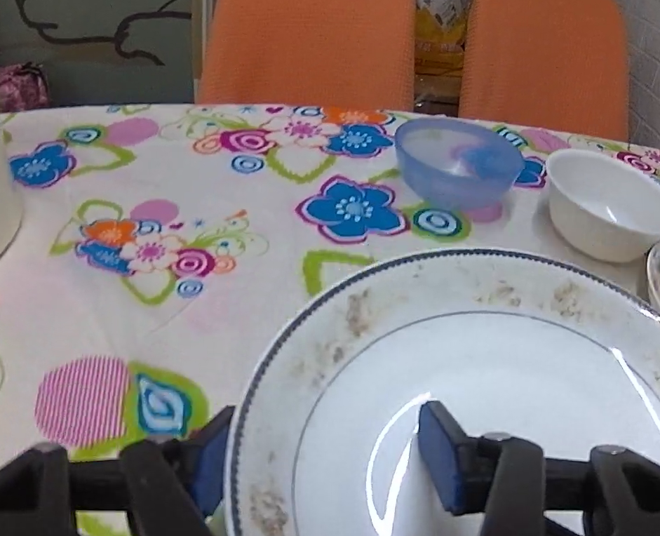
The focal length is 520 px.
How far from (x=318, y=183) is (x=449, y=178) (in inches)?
4.17

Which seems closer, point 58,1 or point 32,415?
point 32,415

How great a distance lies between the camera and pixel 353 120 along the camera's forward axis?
1.627 ft

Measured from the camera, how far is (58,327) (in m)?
0.269

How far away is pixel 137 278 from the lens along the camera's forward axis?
306 mm

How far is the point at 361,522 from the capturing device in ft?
0.448

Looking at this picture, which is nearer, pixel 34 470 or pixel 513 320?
pixel 34 470

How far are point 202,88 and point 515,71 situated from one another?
57.8cm

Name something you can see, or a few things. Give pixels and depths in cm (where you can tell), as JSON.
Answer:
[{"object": "flower-printed tablecloth", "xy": [171, 215], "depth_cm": 35.9}, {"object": "translucent blue plastic bowl", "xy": [456, 170]}, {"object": "white ceramic bowl", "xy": [611, 215]}]

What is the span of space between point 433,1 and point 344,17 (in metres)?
0.434

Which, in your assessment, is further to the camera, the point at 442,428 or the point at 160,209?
the point at 160,209

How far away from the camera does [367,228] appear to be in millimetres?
362

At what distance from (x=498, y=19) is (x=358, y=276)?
0.882 metres

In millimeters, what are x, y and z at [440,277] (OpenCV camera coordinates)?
(38, 3, 179)

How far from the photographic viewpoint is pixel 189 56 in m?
1.382

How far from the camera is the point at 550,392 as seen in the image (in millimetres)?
168

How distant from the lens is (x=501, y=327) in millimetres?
180

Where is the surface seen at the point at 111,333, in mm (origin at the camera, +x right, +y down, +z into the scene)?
(-121, 35, 270)
